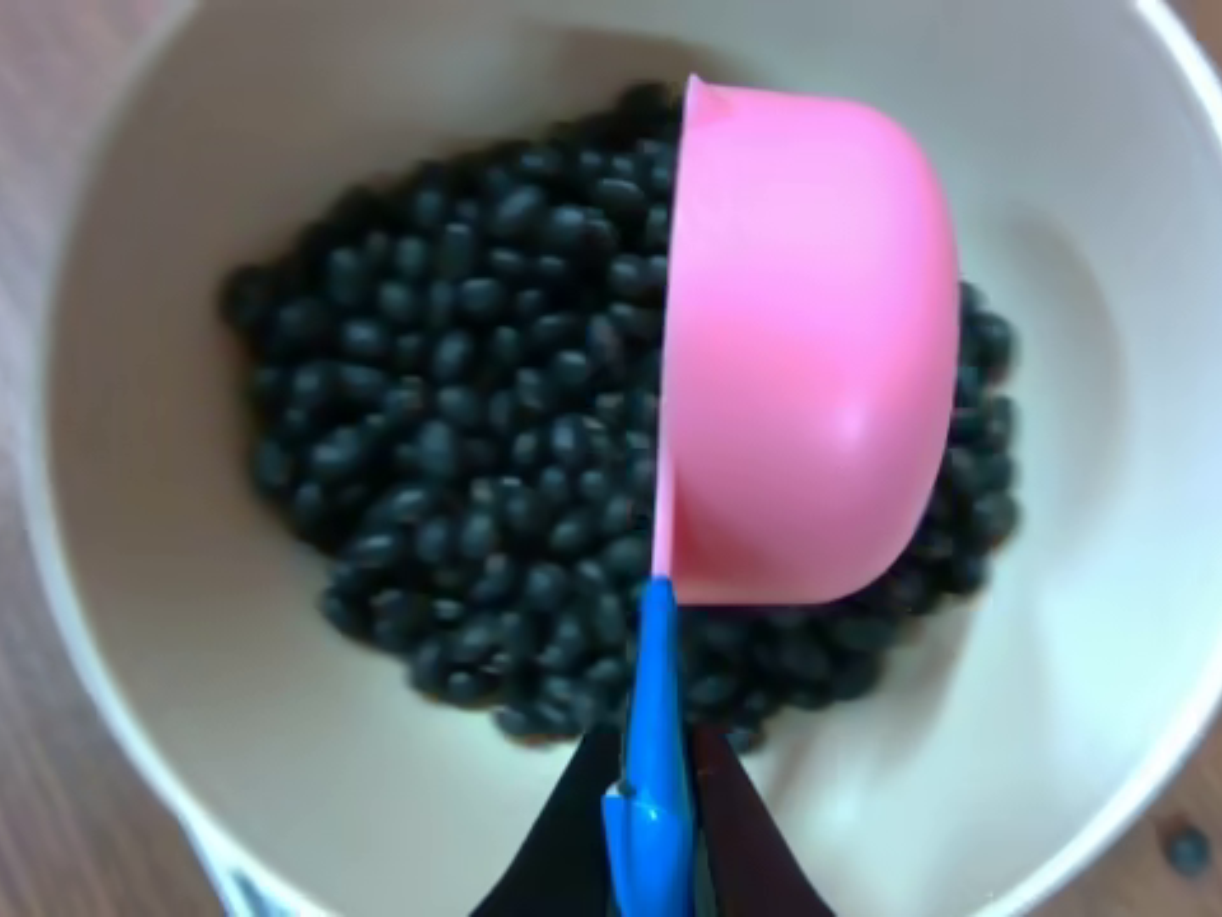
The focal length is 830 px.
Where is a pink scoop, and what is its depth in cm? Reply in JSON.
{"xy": [808, 357], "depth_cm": 10.1}
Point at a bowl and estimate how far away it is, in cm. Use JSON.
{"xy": [1126, 635], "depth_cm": 11.6}
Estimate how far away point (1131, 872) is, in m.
0.191
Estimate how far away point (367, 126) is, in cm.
15.0
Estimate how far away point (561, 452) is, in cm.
14.8
